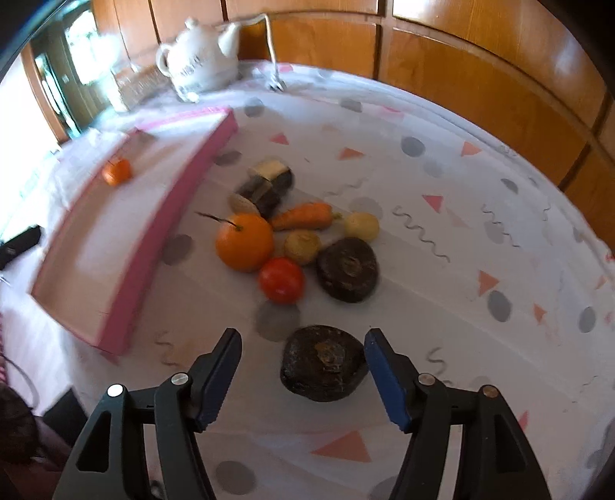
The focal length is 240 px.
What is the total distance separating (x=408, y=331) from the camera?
5.87 inches

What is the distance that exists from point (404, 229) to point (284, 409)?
0.555 ft

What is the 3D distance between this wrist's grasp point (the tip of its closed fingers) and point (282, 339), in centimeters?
2.5

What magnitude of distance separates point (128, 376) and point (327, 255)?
6.97 inches

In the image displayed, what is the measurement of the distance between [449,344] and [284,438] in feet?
0.427

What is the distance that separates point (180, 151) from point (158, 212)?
0.470 feet

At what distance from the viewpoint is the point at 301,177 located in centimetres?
21.8

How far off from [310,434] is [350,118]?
32.6 cm

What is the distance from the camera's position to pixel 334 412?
12.4 centimetres

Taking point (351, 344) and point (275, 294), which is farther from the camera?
point (275, 294)

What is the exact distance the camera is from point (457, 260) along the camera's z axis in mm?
175

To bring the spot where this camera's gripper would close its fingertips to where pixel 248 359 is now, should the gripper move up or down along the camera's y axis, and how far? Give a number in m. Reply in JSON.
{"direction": "down", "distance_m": 0.022}

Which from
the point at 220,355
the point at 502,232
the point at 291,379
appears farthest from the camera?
the point at 502,232

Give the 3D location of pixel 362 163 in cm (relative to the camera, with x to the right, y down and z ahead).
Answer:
(6.5, -11.3, 23.0)

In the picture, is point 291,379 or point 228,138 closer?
point 291,379

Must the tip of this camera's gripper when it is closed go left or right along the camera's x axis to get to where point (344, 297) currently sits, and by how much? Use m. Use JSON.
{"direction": "right", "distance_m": 0.026}

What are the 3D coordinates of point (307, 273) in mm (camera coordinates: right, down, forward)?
(3, 3, 169)

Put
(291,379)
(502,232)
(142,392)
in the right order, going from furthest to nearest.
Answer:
1. (502,232)
2. (291,379)
3. (142,392)

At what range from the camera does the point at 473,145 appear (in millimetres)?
199

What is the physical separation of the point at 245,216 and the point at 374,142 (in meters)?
0.193

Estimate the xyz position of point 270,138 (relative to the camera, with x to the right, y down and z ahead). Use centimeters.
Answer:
(-3.8, -15.5, 25.0)

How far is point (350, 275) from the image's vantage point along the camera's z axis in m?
0.148

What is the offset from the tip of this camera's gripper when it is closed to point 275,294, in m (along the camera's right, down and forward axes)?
(-0.018, -0.020, 0.019)

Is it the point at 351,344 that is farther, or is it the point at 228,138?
the point at 228,138

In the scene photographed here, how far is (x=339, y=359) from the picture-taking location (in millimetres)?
115

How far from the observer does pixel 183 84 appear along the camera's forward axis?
1.086 ft

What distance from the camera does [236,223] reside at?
15.1 cm
